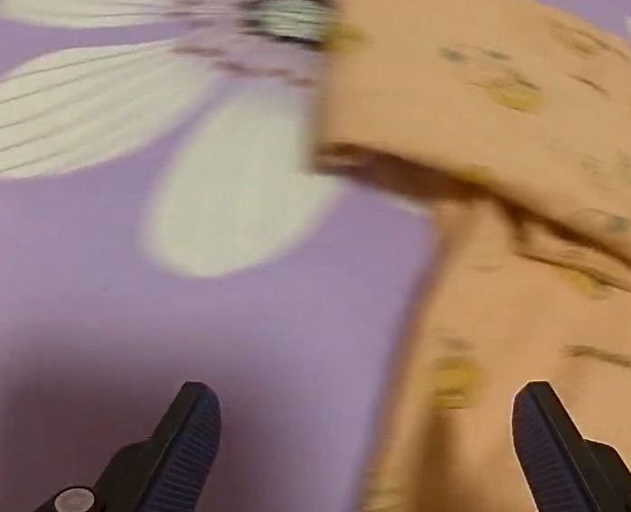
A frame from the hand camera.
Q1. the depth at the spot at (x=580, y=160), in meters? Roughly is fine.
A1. 0.23 m

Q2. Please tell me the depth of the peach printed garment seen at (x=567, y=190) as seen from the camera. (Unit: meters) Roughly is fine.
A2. 0.21 m

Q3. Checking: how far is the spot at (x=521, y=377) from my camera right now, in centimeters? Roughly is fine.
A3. 17 cm

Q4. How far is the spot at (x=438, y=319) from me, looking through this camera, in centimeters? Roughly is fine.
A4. 17 cm

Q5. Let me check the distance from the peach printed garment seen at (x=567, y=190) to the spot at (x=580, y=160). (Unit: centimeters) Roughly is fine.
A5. 3 cm

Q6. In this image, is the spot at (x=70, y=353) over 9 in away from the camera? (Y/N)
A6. N

